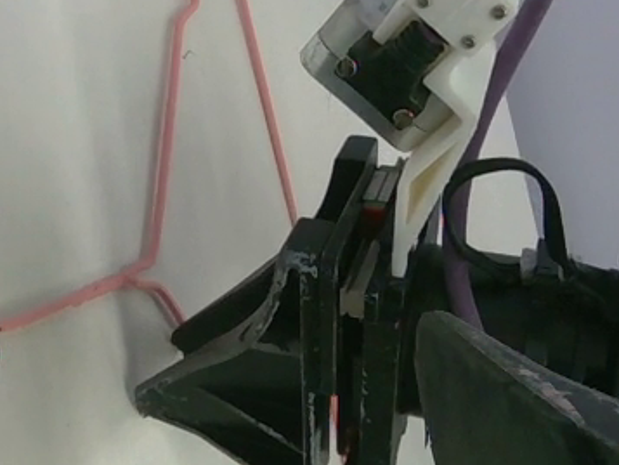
How far would I have to move to get from pixel <340, 179> to pixel <252, 61> in a straight line in cm? Roughly is fine. Reply in plain English.
=> 18 centimeters or so.
Please compute the straight-line distance between pixel <252, 283> and pixel <255, 436>. Give it in cm. Roughly is fine. Reply in plain English.
=> Just about 6 centimeters.
depth of pixel <252, 61> relative to pixel <255, 436>, how much more
Give it in cm. Roughly is fine. Reply in plain English.
=> 15 centimeters farther.
I want to know how far pixel <274, 115> is from the camera. Give it in cm. Roughly is fine. Reply in plain English.
=> Around 42 centimeters.
